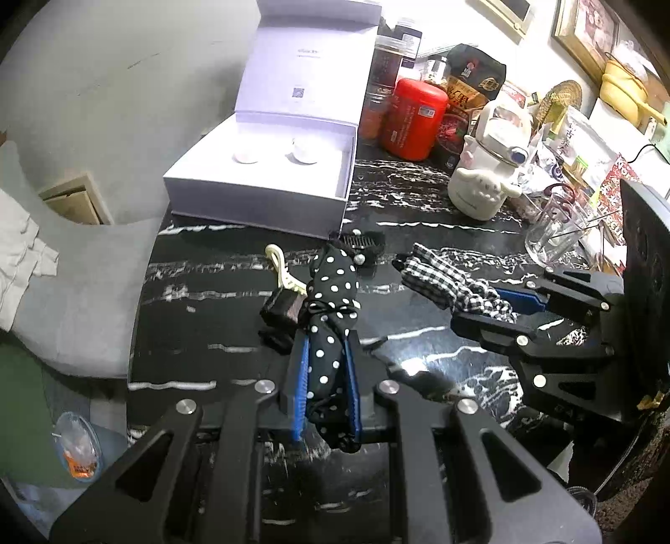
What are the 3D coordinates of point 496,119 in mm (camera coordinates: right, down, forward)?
(257, -224, 278)

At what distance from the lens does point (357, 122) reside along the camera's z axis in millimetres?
388

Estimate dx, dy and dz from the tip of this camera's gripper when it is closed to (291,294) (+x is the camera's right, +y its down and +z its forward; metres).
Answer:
(-0.028, -0.014, 0.072)

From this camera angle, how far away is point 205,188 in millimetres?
260

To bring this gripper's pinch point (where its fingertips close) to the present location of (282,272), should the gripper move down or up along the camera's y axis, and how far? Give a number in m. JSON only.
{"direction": "up", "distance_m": 0.031}

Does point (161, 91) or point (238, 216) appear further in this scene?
point (161, 91)

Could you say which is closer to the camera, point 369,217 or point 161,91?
point 369,217

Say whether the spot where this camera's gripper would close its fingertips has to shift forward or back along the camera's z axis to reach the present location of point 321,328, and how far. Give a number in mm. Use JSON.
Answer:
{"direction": "back", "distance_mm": 19}

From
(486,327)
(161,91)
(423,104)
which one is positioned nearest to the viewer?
(486,327)

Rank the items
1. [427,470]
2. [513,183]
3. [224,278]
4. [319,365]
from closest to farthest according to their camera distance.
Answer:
[427,470] → [319,365] → [224,278] → [513,183]

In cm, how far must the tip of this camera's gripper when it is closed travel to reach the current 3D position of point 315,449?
11.3

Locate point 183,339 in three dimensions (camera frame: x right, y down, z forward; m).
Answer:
(-0.132, 0.066, 0.204)

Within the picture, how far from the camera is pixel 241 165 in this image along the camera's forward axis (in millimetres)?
369

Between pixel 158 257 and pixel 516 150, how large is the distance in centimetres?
47.6

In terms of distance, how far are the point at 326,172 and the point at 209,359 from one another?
311mm

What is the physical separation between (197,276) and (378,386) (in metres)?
0.229

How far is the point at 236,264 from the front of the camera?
262 mm

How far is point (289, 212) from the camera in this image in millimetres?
276

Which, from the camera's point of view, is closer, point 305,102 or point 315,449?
point 315,449

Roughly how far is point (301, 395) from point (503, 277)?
1.141 feet

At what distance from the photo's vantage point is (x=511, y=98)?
14.91 inches

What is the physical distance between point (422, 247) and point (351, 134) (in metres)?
0.326

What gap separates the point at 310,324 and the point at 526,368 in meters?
0.115

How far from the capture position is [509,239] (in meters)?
0.361

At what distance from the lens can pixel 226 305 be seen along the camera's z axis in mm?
232

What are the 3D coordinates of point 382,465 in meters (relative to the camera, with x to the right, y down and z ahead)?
(0.046, 0.161, 0.160)

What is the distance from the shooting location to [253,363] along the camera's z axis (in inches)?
8.01
